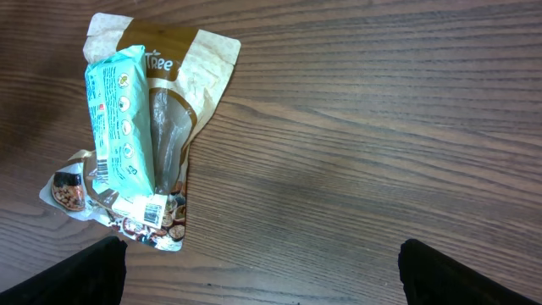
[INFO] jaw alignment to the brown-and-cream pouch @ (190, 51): Left 2.9 inches, up 2.0 inches
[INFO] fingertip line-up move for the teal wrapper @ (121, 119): Left 4.8 inches, up 0.0 inches
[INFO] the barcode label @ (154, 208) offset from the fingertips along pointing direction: 5.5 inches
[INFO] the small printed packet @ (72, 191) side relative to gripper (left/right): Left
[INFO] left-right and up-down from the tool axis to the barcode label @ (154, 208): Left 4.3 inches, down 3.4 inches
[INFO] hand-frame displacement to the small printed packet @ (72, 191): Left 7.9 inches, down 3.2 inches, forward 6.4 inches
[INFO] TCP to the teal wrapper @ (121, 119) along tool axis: 5.6 inches
